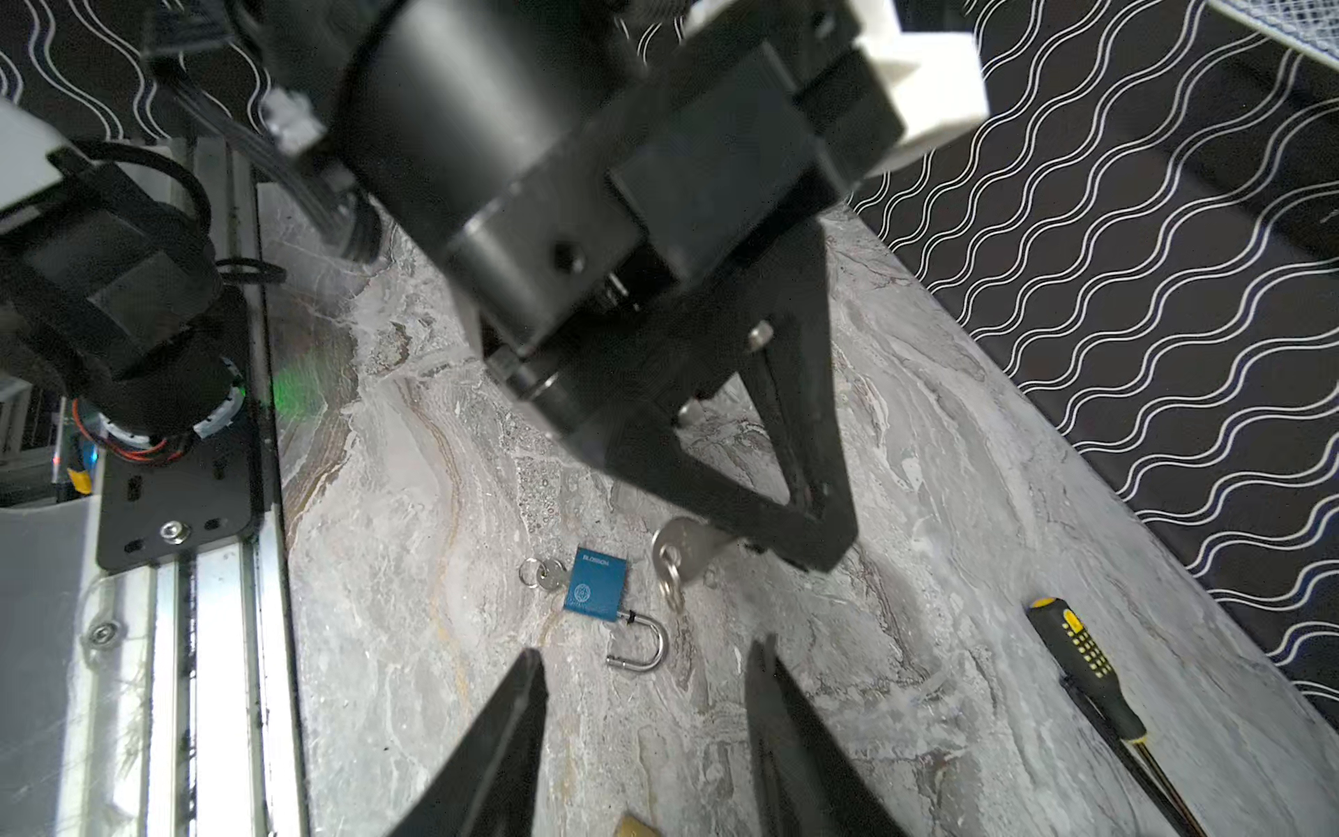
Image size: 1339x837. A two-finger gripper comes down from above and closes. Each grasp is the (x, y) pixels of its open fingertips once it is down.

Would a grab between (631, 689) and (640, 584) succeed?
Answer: No

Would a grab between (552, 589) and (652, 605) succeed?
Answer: Yes

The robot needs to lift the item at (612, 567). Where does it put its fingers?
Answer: [[595, 640], [613, 545]]

